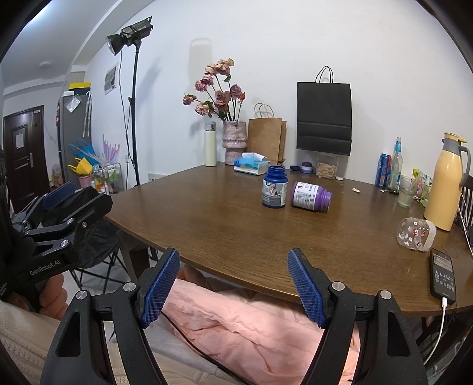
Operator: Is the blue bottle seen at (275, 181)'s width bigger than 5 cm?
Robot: Yes.
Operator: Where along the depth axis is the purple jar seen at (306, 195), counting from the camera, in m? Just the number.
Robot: 0.429
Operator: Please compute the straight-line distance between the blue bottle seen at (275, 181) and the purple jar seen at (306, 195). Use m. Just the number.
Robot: 0.090
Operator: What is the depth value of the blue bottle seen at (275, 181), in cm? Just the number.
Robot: 42.8
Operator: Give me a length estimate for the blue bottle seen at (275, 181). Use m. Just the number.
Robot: 0.104
